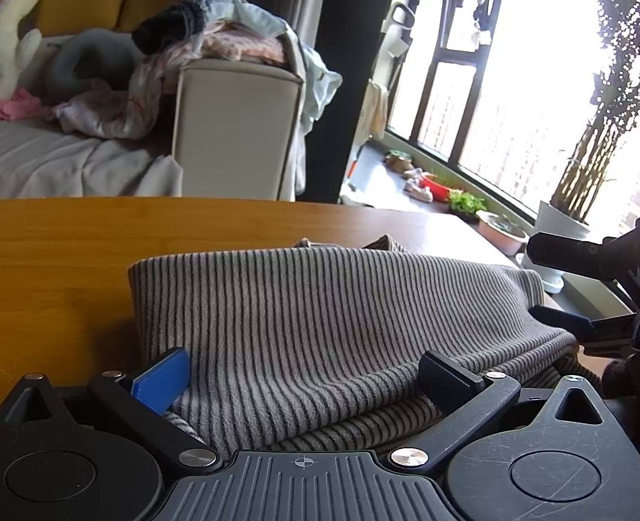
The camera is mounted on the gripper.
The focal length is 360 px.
Between the sofa near (13,160) and the spot at (298,25), the greater distance from the camera belongs to the spot at (298,25).
In this image, the depth of the spot at (427,7) is roughly 2905 millimetres.
The nearer to the camera, of the spot at (305,260) and the spot at (175,288), is the spot at (175,288).
Measured from the camera, the spot at (134,218) is 280 millimetres away.
The image puts the spot at (396,159) at a depth of 3034 millimetres.
A string stretched from the spot at (175,288) to the sofa near (13,160) would measure 751 millimetres.
